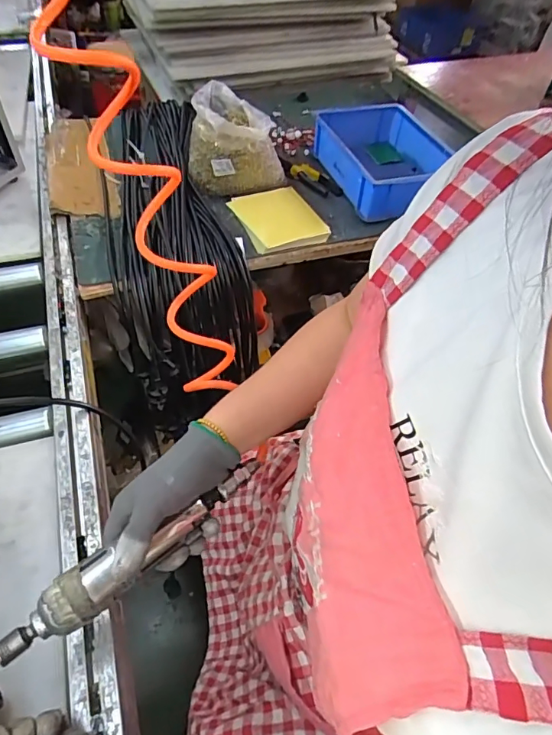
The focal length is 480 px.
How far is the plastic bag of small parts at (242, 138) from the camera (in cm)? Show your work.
Edge pixels: (221, 82), (221, 197)
True span ≈ 21.8 cm
Span in the image = 197 − 82 = 115 px
Distance = focal length × true span / span in the image = 480 × 21.8 / 115 = 91.0 cm
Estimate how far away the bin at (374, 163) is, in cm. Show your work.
Edge pixels: (319, 111), (413, 197)
True span ≈ 25.6 cm
Span in the image = √((413 − 319)² + (197 − 111)²) = 127 px
Distance = focal length × true span / span in the image = 480 × 25.6 / 127 = 96.8 cm
